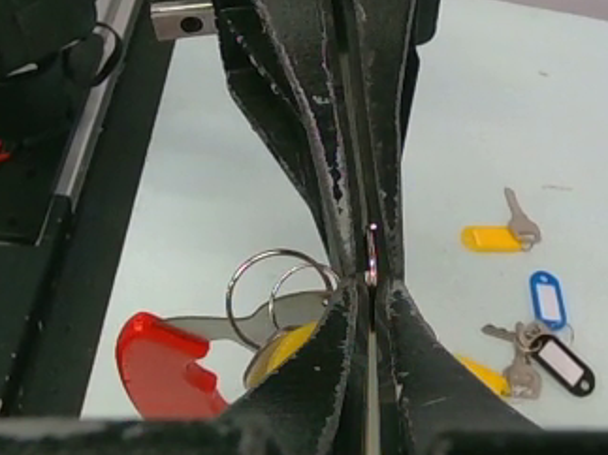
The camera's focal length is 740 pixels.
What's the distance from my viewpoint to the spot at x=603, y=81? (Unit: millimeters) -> 659
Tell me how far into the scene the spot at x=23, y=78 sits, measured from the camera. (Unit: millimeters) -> 468
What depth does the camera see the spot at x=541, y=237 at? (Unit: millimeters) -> 536
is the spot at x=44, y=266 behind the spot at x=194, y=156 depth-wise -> No
